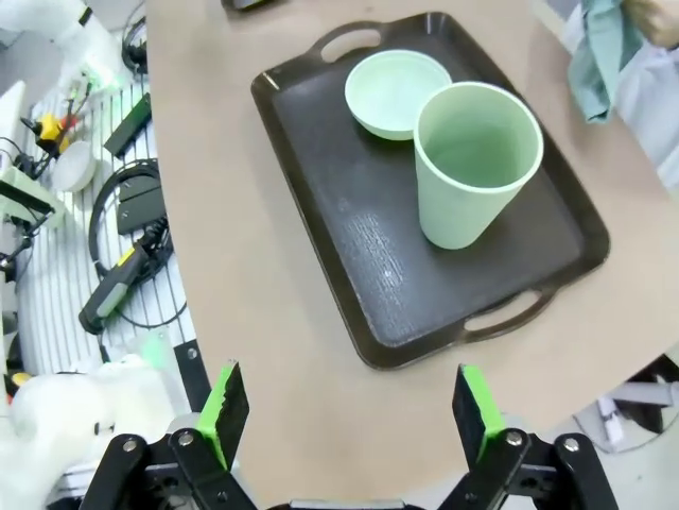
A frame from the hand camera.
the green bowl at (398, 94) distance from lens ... 38.5 cm
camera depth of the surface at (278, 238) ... 41.1 cm
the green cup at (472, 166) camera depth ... 32.0 cm
